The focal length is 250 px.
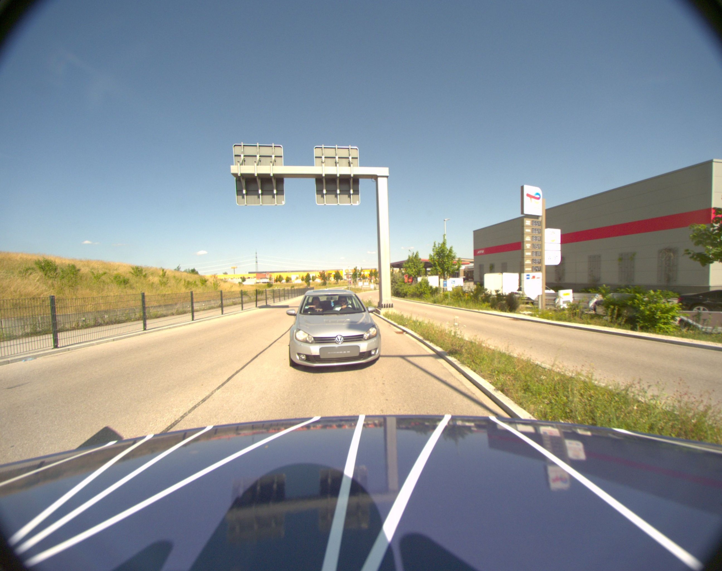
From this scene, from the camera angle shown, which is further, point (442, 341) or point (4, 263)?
point (4, 263)

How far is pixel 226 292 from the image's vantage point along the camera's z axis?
3627 cm

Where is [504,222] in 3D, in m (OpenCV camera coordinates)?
(19.19, -8.82, 34.14)

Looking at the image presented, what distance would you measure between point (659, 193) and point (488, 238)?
19.0m

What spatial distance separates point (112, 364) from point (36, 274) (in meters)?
17.8

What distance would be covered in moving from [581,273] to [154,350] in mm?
32407

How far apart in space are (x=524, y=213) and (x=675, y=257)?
1587 cm

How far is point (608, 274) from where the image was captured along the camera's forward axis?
2232 cm

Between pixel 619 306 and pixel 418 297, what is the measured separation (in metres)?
15.4

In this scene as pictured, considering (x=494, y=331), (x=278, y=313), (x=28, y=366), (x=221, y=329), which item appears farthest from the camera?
(x=278, y=313)

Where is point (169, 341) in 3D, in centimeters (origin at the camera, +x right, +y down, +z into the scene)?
(-618, 169, 810)

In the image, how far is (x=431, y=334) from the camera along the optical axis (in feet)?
22.1

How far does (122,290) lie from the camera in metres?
20.7

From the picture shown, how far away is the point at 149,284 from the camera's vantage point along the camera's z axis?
81.7 feet

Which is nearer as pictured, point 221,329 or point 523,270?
point 221,329

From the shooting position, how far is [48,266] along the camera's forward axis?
676 inches

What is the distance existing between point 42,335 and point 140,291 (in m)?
13.9

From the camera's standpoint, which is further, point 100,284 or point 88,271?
point 88,271

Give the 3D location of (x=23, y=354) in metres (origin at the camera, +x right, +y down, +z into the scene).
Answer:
(-9.17, 1.79, 6.87)

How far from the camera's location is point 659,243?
62.0 feet

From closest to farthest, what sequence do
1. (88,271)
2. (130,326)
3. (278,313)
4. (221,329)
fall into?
(221,329) → (130,326) → (278,313) → (88,271)

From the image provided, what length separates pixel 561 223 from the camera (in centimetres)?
2627

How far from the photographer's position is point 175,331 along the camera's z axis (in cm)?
998
